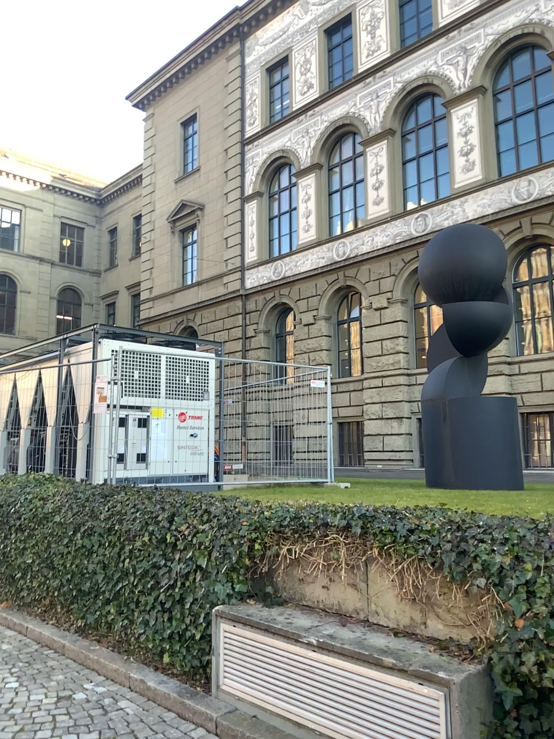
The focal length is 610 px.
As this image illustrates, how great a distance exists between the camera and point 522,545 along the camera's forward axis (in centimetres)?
277

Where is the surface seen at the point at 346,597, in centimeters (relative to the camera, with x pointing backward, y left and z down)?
(-356, -41, 137)

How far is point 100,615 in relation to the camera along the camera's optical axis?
4.93m

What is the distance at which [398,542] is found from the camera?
3.29 meters

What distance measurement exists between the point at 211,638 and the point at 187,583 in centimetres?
43

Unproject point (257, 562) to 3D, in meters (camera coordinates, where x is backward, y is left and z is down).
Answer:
(-3.96, 0.12, 1.30)

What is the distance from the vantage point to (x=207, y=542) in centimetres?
427

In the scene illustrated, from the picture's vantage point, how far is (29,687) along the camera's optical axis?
403 centimetres

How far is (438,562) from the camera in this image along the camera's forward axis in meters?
3.08

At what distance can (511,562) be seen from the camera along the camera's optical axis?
9.07 ft

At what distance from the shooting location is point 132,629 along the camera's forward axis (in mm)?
4559

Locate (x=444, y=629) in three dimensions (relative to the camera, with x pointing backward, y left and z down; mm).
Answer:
(-3053, -840, 1334)

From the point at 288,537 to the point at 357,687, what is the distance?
1057mm

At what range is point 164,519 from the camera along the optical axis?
15.6 feet
